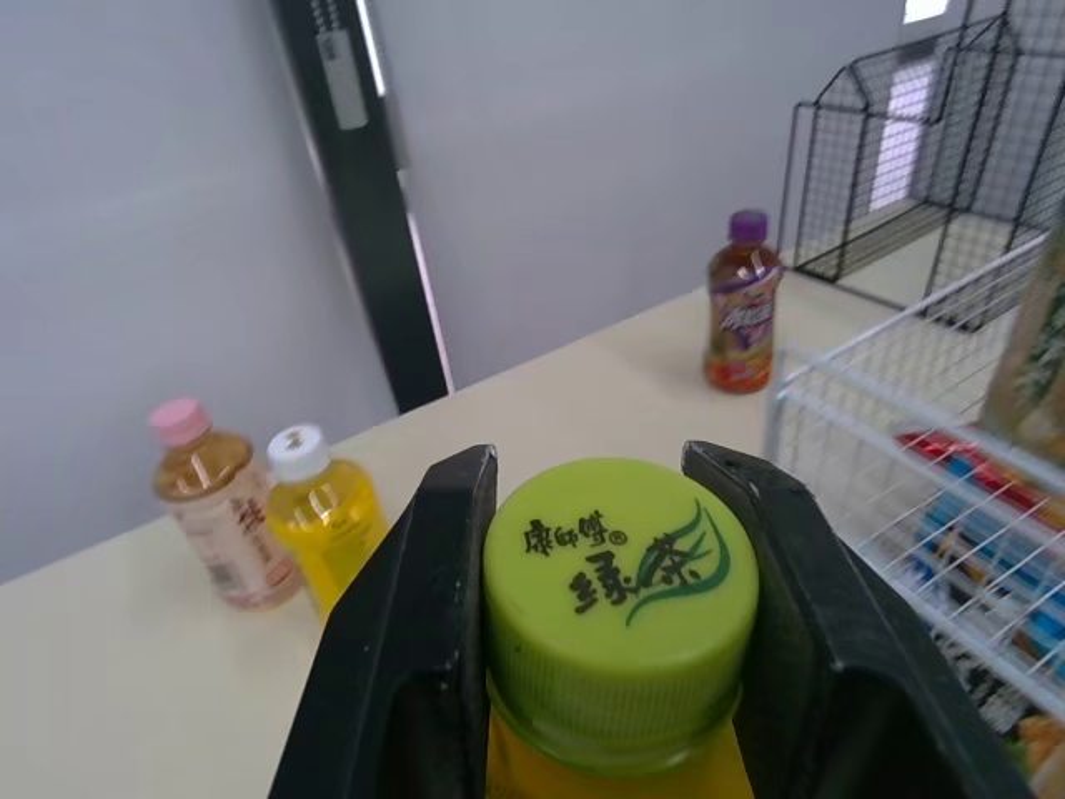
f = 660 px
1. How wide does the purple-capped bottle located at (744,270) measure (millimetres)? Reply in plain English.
Probably around 50 millimetres.
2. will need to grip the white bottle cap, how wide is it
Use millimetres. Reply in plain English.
I'd put it at 29 millimetres.
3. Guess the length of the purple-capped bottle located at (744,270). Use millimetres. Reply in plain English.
It measures roughly 152 millimetres.
